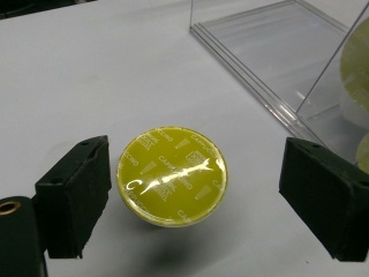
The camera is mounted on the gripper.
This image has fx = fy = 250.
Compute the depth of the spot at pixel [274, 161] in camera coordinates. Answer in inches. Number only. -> 9.9
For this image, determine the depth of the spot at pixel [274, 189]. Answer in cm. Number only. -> 23.1
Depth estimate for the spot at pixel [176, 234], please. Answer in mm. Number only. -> 201
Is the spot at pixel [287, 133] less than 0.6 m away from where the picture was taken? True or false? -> True.
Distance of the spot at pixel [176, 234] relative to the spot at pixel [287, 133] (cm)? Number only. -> 16.8
